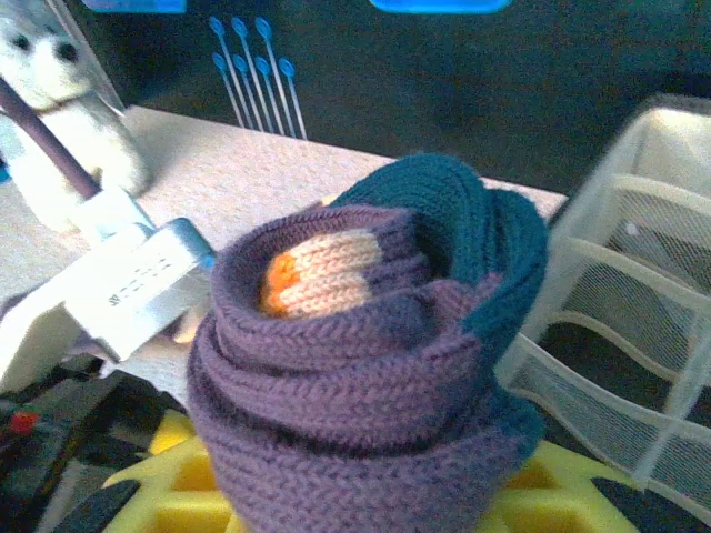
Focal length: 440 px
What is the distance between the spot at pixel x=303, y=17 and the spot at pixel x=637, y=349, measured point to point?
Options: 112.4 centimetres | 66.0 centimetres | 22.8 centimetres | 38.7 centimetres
38.7 centimetres
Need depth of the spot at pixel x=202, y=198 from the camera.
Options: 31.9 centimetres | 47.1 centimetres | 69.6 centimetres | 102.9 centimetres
47.1 centimetres
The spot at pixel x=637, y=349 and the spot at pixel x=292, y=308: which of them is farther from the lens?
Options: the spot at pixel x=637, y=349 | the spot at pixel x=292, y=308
the spot at pixel x=637, y=349
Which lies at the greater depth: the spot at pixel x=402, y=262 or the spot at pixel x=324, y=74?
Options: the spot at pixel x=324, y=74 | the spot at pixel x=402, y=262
the spot at pixel x=324, y=74
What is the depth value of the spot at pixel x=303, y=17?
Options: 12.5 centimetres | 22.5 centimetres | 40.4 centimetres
40.4 centimetres
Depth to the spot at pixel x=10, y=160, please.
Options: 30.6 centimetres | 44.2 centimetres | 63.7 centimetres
44.2 centimetres
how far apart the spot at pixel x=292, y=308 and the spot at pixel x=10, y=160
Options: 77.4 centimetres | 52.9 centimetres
52.9 centimetres
